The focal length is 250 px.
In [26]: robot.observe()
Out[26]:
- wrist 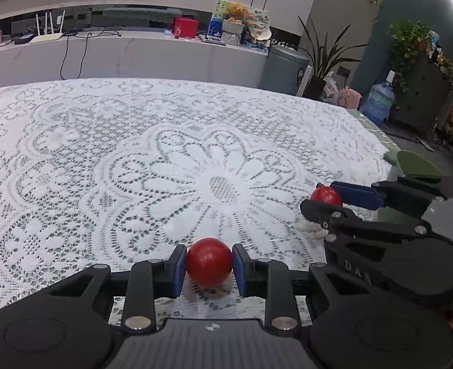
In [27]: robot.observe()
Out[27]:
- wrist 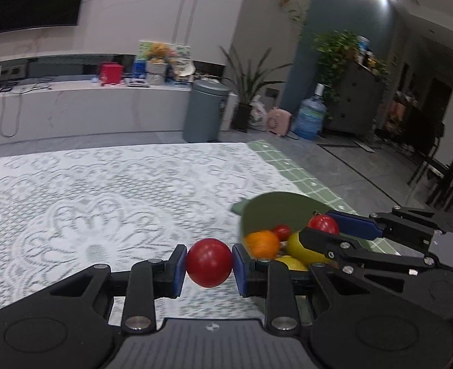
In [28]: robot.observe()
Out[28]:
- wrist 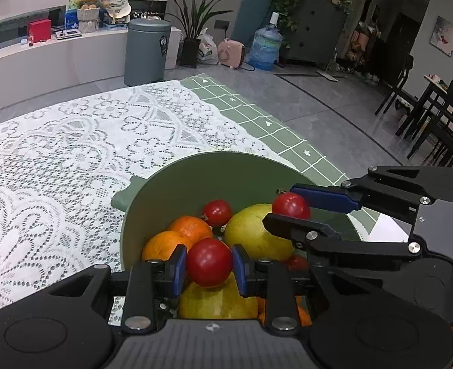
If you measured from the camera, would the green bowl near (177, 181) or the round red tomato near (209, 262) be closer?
round red tomato
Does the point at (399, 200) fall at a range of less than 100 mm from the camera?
No.
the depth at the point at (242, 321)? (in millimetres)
61
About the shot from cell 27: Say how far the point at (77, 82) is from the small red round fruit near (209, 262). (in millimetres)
1666
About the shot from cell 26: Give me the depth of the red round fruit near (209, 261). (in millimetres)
138
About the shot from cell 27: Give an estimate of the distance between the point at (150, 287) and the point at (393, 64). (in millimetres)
4872
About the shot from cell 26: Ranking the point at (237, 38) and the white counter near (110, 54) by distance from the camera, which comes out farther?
point at (237, 38)
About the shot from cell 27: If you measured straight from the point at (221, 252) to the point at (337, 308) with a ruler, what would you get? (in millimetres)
88
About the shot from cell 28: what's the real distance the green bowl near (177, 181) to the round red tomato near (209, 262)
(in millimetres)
94
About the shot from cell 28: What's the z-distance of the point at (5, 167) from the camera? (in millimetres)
241
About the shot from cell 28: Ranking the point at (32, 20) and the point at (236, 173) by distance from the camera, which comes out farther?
point at (32, 20)
